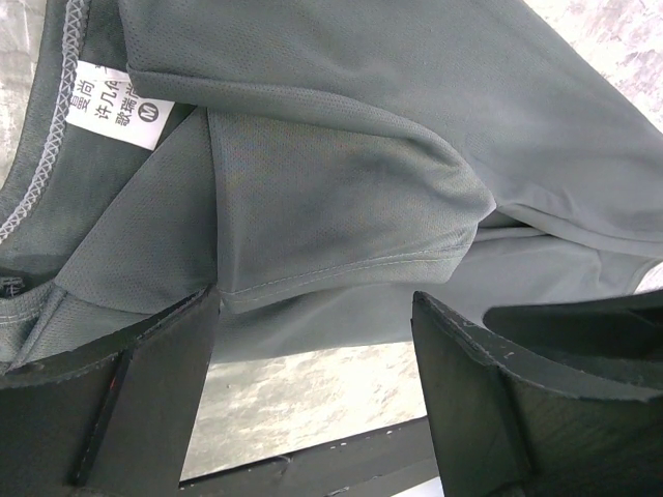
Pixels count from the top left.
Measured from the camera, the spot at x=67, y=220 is 15 centimeters away.
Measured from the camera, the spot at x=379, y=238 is 19 centimeters away.
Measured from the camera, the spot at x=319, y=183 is 18 centimeters away.
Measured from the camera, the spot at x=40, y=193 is 14 centimeters away.
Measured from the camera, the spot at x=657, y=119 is 33 centimeters away.
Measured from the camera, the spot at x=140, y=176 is 15 centimeters away.
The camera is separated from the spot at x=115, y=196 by 15 centimeters.
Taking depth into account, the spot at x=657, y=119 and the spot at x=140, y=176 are 39 centimeters apart.
